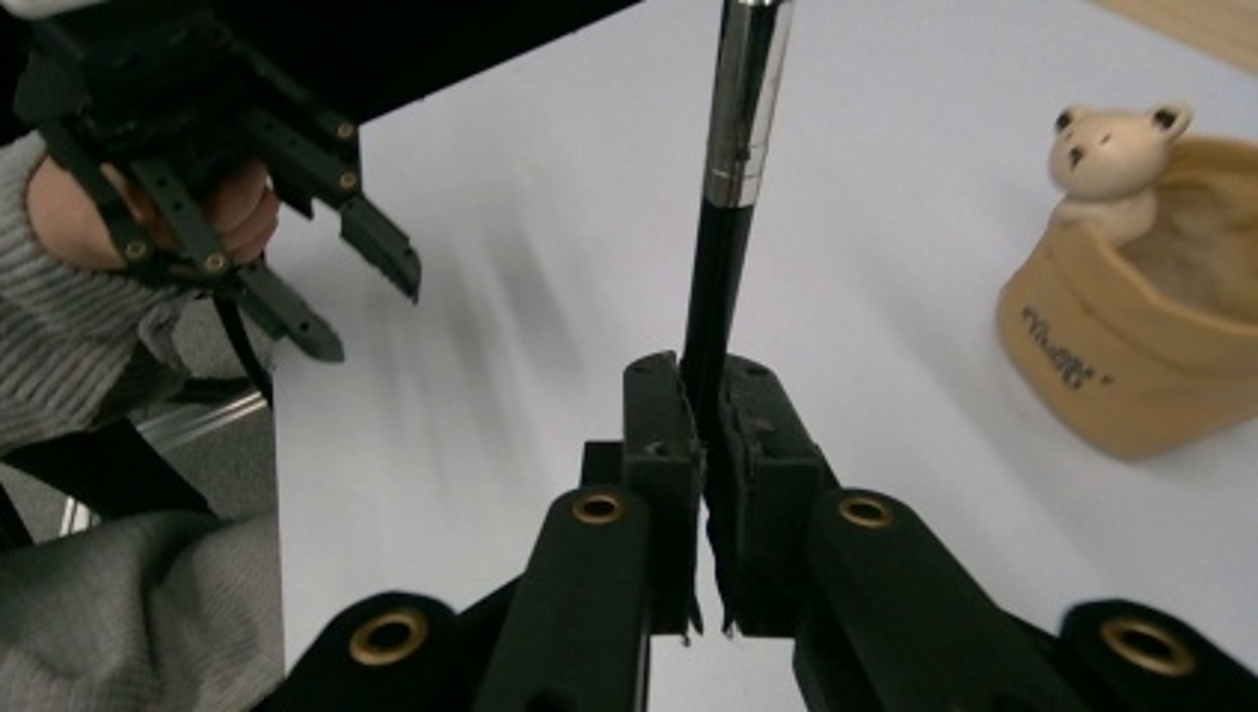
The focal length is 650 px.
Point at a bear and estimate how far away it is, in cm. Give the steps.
Position in the image: (1111, 146)
Edges: (1121, 111), (1121, 241)
Size in pixels = 241 - 111 = 130 px
True size ~ 3.6 cm
Depth = focal length * true size / size in pixels = 650 * 3.6 / 130 = 18.0 cm
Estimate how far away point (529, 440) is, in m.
0.287
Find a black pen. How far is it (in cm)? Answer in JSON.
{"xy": [749, 102], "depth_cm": 7.1}
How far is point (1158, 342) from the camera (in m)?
0.176
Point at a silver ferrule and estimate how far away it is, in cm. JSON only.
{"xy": [758, 48], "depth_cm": 6.7}
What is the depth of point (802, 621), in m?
0.076
